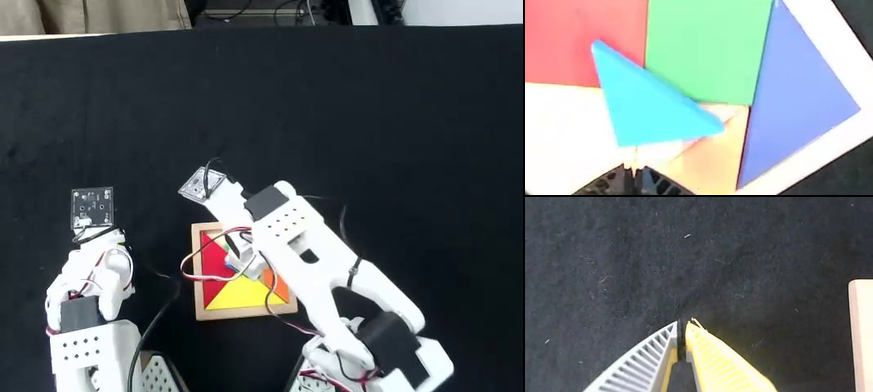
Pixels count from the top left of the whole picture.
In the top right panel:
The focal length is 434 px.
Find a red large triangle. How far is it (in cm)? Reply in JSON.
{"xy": [572, 4], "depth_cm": 13.0}
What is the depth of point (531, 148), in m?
0.156
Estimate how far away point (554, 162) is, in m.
0.158
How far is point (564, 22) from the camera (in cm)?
13.3
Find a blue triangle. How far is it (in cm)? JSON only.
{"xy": [792, 100], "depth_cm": 14.3}
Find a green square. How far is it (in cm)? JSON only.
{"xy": [707, 43], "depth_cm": 13.3}
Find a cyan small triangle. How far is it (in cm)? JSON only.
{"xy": [644, 100], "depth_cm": 13.5}
